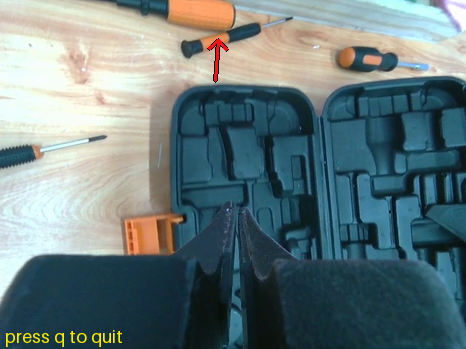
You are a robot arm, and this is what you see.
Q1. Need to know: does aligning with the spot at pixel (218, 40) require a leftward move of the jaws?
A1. yes

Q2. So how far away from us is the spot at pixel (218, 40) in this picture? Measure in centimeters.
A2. around 27.5 centimeters

